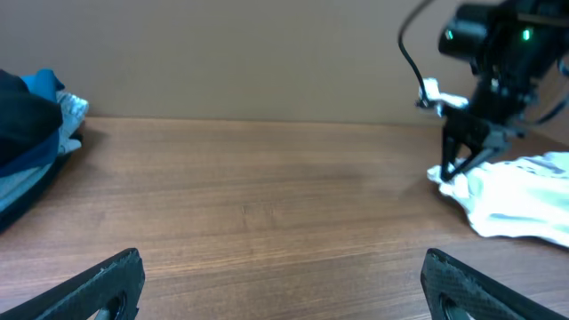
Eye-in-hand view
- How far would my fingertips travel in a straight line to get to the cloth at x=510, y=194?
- 438 mm.
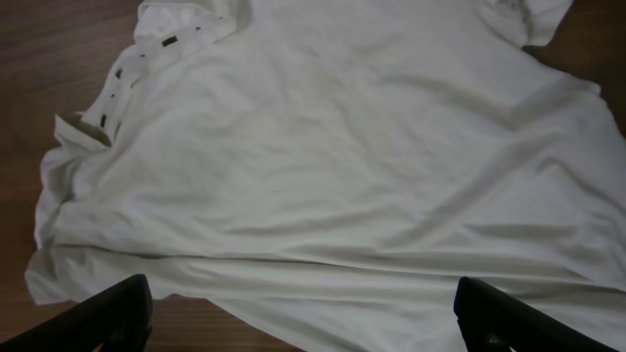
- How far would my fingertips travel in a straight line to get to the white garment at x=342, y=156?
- 205 mm.
